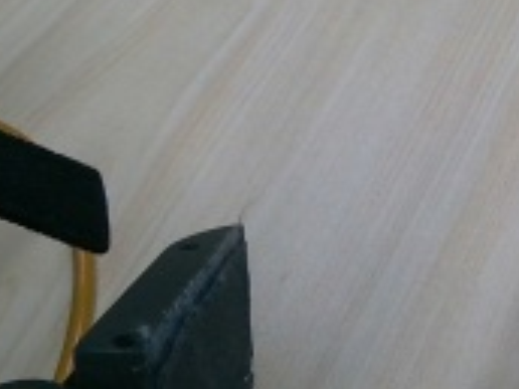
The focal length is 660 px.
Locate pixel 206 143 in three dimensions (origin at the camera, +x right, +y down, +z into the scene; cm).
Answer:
(-1.4, -1.5, 20.0)

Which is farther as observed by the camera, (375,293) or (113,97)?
(113,97)

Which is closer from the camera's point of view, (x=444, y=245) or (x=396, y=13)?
(x=444, y=245)

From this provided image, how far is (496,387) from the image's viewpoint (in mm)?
141

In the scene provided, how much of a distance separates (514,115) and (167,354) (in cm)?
14.2

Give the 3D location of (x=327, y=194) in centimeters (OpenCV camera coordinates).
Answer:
(1.9, 0.0, 18.1)

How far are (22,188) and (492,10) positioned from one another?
158mm

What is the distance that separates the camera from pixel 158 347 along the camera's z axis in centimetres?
7.3

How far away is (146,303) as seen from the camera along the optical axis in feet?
0.266

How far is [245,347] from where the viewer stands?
10.1 centimetres

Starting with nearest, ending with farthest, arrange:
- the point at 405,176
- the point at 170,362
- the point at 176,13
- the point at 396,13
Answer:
the point at 170,362 → the point at 405,176 → the point at 396,13 → the point at 176,13

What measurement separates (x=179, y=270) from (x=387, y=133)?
0.112m

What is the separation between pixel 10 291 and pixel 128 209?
0.036m

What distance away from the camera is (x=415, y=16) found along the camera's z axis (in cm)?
21.1

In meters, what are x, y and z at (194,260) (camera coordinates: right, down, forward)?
(-0.008, 0.009, 0.091)

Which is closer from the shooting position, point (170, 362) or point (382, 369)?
point (170, 362)

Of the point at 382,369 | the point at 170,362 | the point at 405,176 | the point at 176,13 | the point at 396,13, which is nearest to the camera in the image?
the point at 170,362

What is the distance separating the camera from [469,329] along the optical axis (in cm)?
15.0

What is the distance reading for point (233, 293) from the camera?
9.5cm

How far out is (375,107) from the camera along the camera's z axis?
19.4cm

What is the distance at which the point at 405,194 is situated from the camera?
6.89 inches

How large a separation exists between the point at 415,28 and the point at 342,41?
2.4cm

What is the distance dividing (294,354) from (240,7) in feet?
0.410
